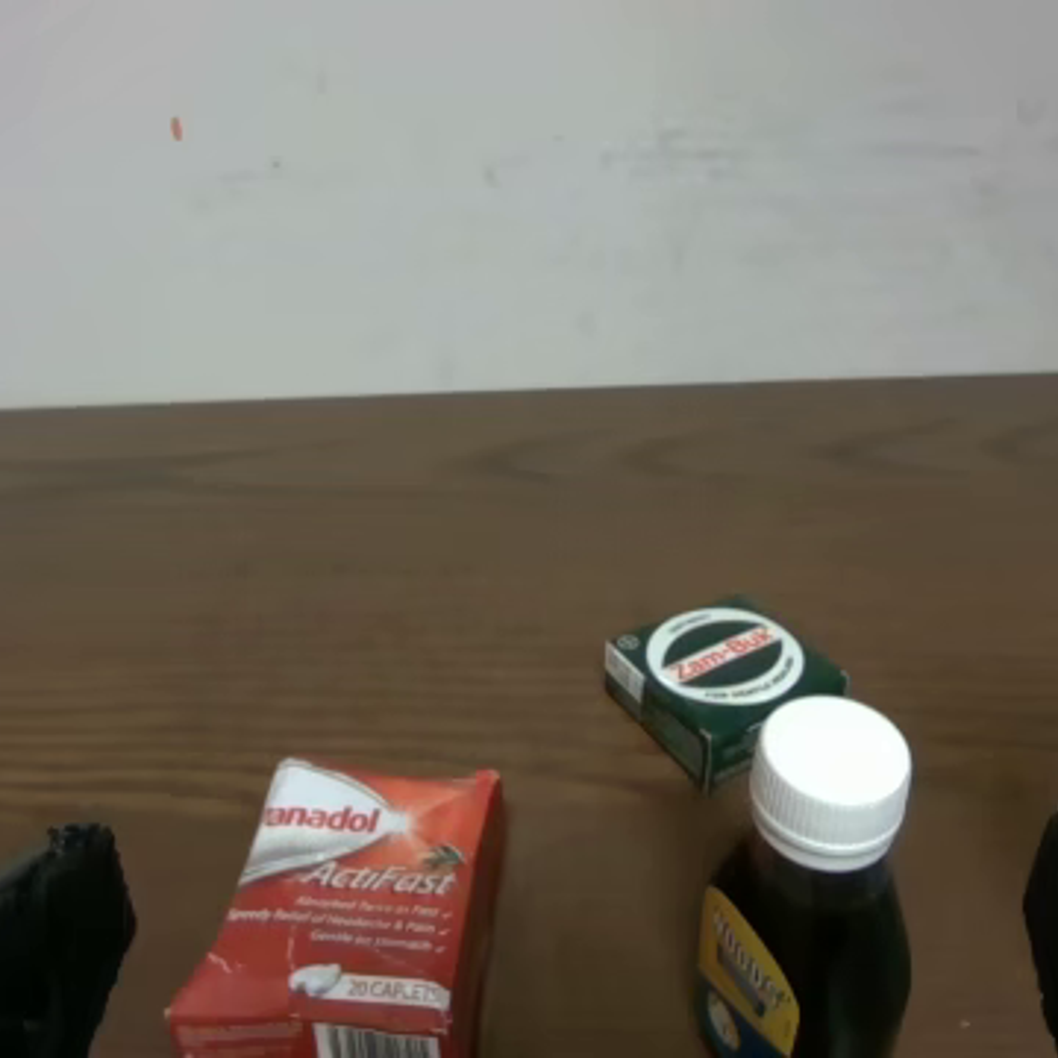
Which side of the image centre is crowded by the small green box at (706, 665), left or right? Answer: right
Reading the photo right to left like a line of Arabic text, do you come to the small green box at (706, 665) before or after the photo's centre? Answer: before
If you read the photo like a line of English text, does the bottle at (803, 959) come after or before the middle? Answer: after
